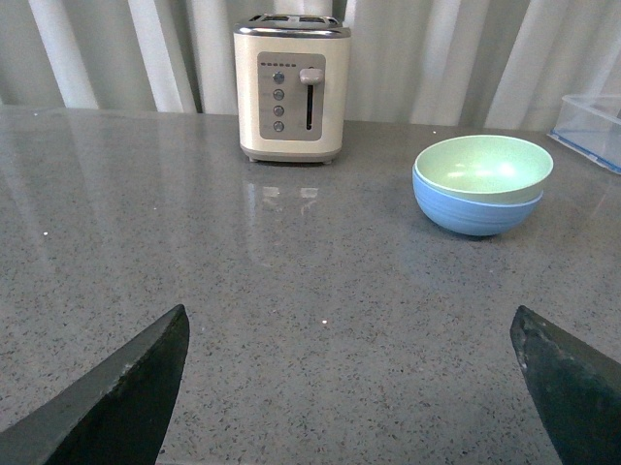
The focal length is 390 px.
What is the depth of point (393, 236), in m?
0.414
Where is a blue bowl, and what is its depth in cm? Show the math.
Location: (460, 215)
Edges: (415, 197), (526, 217)
Size in the image = sqrt((526 - 415)^2 + (217 - 197)^2) = 113 px
True size ≈ 11.0 cm
Distance = focal length * true size / size in the image = 390 * 11.0 / 113 = 38.0 cm
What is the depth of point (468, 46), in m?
0.693
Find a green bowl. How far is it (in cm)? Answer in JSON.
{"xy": [479, 169], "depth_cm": 46.5}
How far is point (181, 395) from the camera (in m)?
0.244
